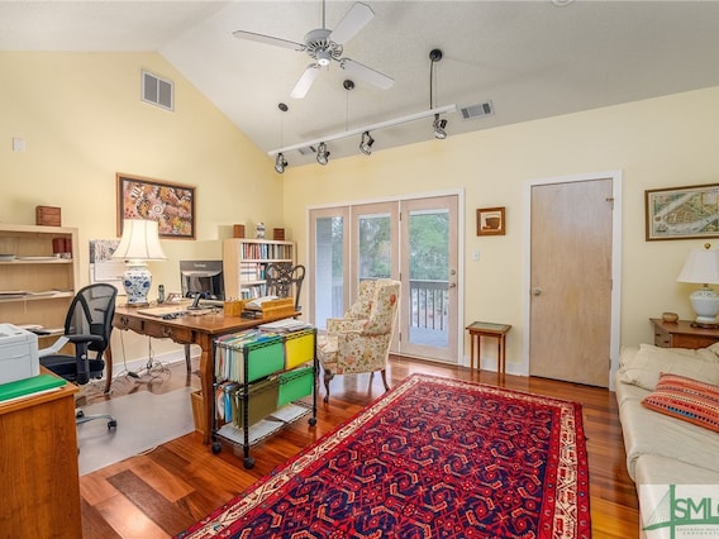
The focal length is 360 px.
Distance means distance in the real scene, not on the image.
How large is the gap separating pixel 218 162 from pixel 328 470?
4065mm

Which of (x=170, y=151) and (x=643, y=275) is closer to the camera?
(x=643, y=275)

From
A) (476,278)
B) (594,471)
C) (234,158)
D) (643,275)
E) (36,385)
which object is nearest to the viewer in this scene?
(36,385)

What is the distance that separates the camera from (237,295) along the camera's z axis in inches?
181

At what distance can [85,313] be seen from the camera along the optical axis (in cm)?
260

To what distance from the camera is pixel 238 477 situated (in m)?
2.03

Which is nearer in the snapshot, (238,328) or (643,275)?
(238,328)

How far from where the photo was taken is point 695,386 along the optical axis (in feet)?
6.19

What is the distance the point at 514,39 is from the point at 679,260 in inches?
91.6

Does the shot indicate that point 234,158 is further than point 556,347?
Yes

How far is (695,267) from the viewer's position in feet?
8.67

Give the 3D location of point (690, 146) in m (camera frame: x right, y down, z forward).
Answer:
(2.79, -1.04, 2.98)

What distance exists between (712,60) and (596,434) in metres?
2.94

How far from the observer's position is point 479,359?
3799 millimetres

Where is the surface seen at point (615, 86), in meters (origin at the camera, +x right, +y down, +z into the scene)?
(2.22, -1.59, 3.07)

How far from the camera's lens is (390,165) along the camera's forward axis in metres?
4.53

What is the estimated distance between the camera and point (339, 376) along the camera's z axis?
379 centimetres

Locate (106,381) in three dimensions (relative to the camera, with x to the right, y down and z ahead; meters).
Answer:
(-2.33, 1.03, 3.34)

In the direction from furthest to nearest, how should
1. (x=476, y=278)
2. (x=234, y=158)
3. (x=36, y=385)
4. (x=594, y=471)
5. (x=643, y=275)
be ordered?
(x=234, y=158)
(x=476, y=278)
(x=643, y=275)
(x=594, y=471)
(x=36, y=385)

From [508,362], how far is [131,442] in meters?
3.44

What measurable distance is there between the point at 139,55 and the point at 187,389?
353cm

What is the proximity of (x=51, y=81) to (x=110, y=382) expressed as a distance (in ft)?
9.28

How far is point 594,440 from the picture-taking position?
2.39 meters
